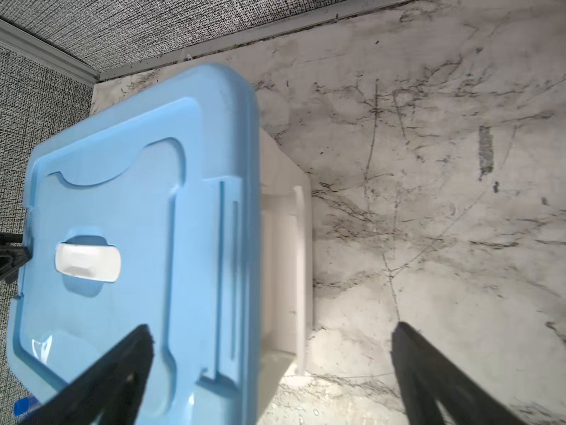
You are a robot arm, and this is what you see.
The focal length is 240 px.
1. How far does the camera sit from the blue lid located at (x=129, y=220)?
16.1 centimeters.
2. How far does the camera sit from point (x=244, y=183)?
12.4 centimeters.
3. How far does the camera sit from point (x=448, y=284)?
22.8 centimeters.
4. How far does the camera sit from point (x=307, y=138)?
30.0 centimeters.
